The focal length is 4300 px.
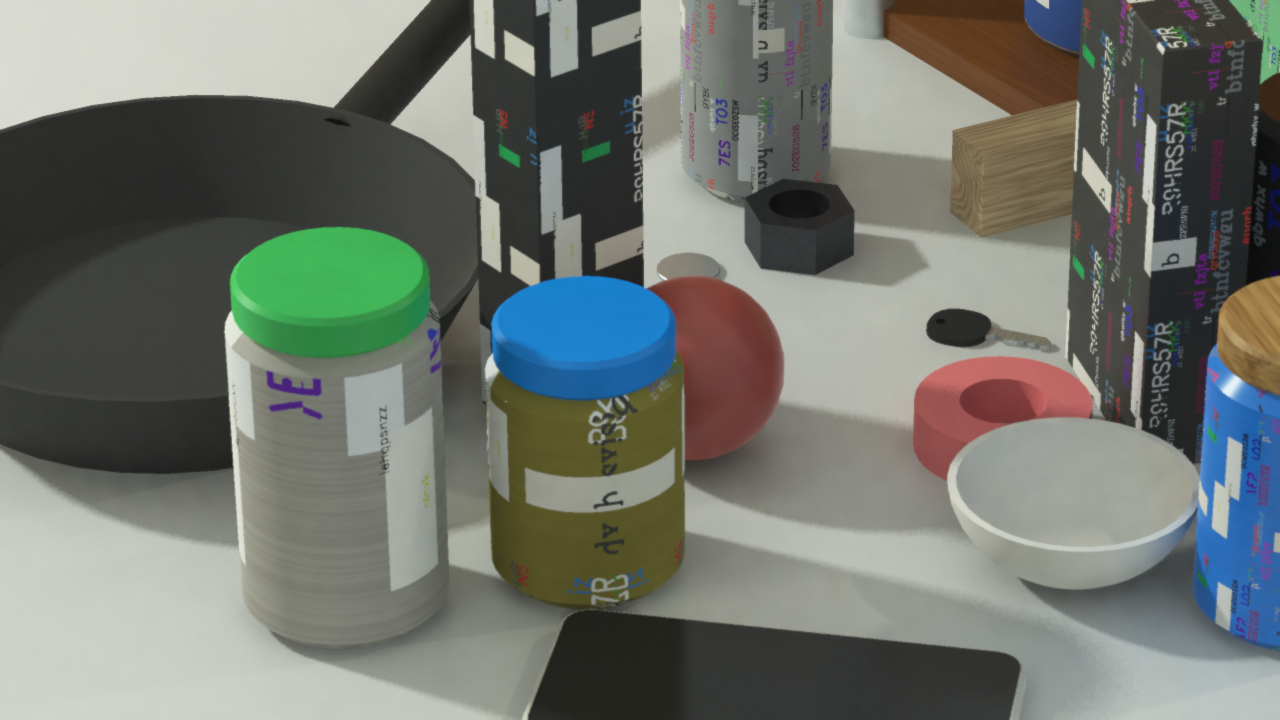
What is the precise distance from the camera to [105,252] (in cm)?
169.8

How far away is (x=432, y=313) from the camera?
1434 millimetres

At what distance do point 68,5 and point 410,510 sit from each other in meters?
0.536

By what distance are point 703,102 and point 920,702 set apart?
1.231 feet

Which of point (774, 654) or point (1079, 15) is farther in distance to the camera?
point (1079, 15)

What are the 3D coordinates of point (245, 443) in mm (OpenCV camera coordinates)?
(-131, 28, 1432)

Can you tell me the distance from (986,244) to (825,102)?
0.088 metres

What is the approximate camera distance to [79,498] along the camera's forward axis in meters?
1.548

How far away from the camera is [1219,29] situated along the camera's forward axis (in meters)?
1.484

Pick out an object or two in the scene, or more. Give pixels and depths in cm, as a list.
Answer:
- coin (687, 266): 168.7 cm
- box (1159, 204): 150.1 cm

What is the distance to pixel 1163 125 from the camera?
1485 mm

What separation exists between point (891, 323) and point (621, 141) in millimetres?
167

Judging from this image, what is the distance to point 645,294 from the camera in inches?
57.87

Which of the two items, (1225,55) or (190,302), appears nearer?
(1225,55)

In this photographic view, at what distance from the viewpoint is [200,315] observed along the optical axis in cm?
165.4

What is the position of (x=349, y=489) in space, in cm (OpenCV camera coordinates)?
(-9.6, 4.3, 142.4)

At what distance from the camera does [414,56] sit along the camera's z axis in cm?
174.0

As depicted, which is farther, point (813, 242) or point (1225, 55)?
point (813, 242)
